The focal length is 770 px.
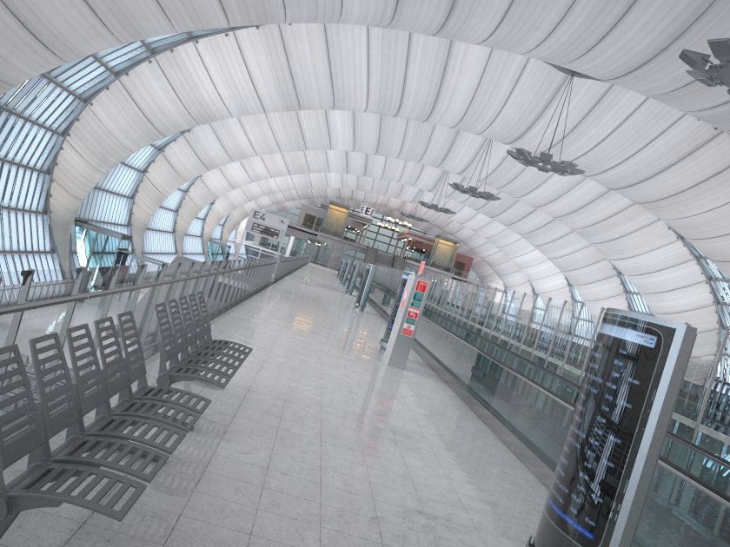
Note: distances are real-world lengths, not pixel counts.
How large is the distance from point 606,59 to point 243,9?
1361 centimetres

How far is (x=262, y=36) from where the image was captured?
39.5 metres

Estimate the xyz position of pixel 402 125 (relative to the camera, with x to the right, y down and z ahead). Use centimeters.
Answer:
(293, -1143, 5937)

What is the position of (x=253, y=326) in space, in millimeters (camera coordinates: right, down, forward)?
(-2089, 985, 14497)

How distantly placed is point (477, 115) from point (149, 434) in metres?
41.0

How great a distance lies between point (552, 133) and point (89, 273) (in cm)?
4129

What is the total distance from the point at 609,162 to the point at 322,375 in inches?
1493

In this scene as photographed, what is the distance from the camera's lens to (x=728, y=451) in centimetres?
793

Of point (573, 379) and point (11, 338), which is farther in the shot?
point (573, 379)

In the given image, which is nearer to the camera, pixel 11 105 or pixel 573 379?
pixel 573 379

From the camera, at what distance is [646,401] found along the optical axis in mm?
4216

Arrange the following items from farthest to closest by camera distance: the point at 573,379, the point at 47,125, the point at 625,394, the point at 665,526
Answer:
the point at 47,125 > the point at 573,379 > the point at 665,526 > the point at 625,394

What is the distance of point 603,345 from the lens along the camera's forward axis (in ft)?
15.5

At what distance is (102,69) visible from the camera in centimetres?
3870

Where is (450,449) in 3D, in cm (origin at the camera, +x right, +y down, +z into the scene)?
(96, 198, 865)

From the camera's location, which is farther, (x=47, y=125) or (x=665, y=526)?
(x=47, y=125)

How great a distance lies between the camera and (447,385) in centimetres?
1448

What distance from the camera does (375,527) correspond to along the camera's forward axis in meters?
5.23

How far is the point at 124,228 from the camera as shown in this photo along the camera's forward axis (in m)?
61.9

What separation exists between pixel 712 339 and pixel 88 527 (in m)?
7.41

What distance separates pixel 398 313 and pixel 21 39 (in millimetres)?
18072

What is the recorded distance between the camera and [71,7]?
25.4 metres

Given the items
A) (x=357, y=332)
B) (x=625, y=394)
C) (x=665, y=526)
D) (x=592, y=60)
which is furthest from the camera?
(x=592, y=60)
